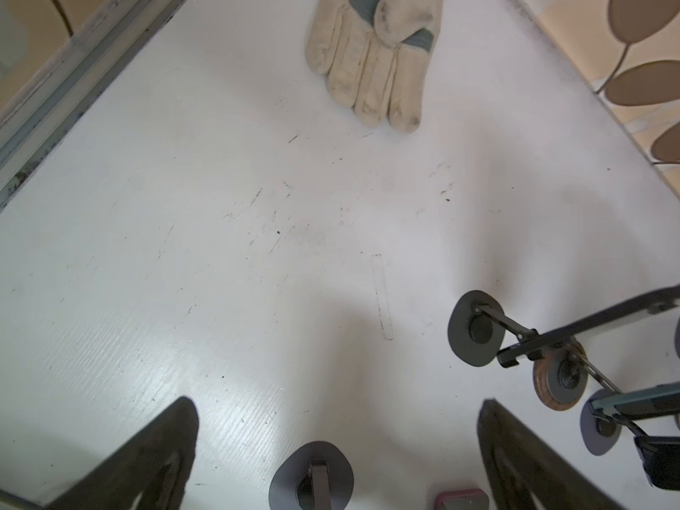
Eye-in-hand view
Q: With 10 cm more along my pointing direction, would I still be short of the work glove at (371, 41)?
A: yes
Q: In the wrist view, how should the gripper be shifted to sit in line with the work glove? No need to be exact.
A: 4 cm to the right, 14 cm up
